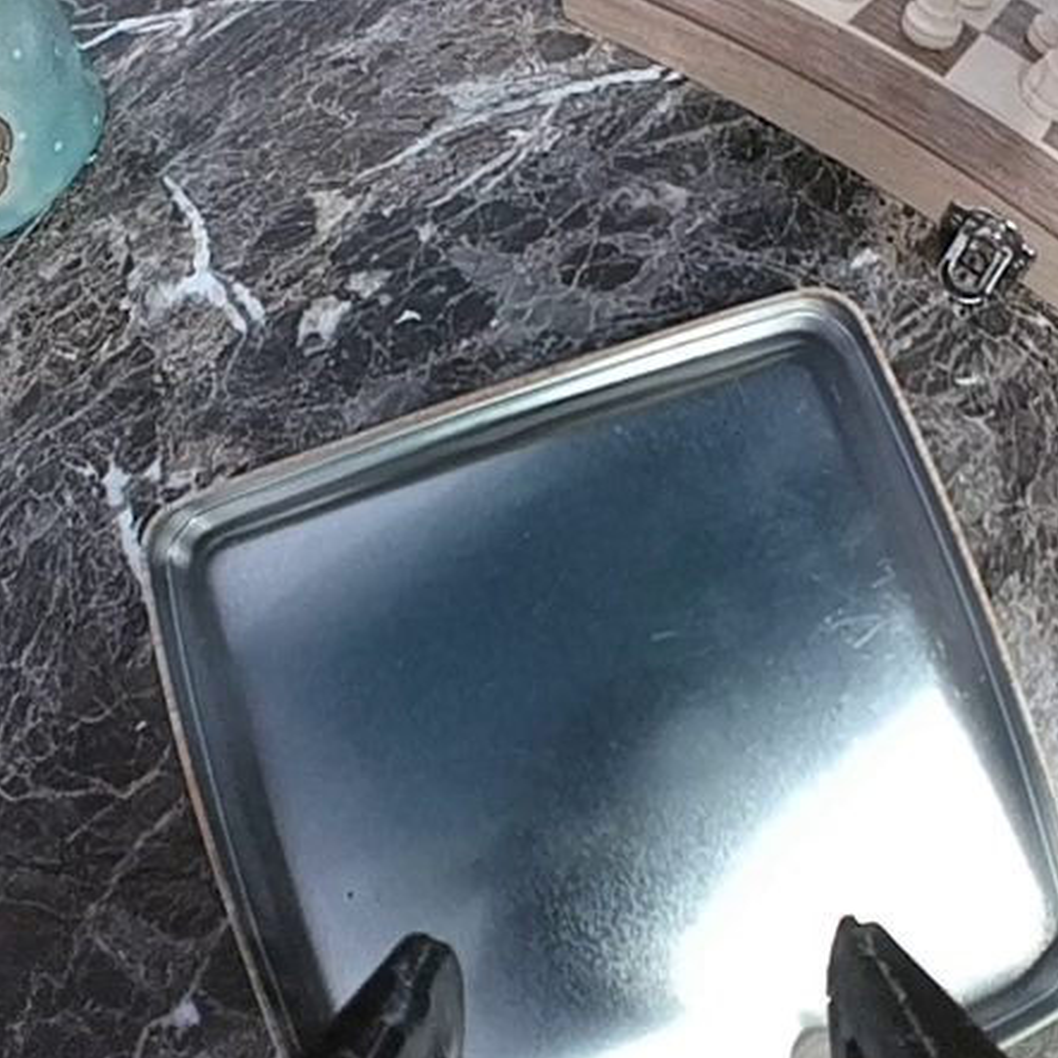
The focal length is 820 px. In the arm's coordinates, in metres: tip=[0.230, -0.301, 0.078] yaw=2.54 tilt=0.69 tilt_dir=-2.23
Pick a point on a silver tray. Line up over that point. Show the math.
Silver tray: at (591, 674)
Spot straight below the gripper: (631, 889)
Error right in the image ≈ -0.008 m
Error up in the image ≈ 0.045 m
Image right, in the arm's axes = (cos(yaw), sin(yaw)) = (cos(2.54), sin(2.54)) = (-0.824, 0.566)
Image up, in the arm's axes = (-sin(yaw), cos(yaw)) = (-0.566, -0.824)
Move = error right × image right + error up × image up = -0.008 × (-0.824, 0.566) + 0.045 × (-0.566, -0.824) = (-0.019, -0.042) m
New position = tip + move = (0.230, -0.301) + (-0.019, -0.042) = (0.211, -0.343) m
Length of the move = √((-0.019)² + (-0.042)²) = 0.046 m
Lined up before moving (within 0.02 m)? 0.046 ≥ 0.02, so no
